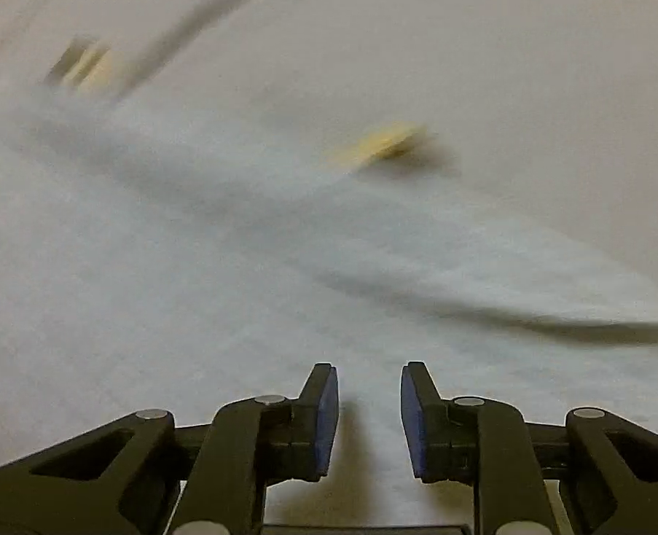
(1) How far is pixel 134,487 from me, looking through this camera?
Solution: 6.9 centimeters.
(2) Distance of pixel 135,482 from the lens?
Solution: 6.9 centimeters.
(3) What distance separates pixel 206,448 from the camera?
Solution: 8.0 centimeters.
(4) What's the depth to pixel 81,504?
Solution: 6.0 centimeters.
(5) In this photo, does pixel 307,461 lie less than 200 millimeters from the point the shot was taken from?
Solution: Yes.
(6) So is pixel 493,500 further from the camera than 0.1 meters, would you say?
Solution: No.
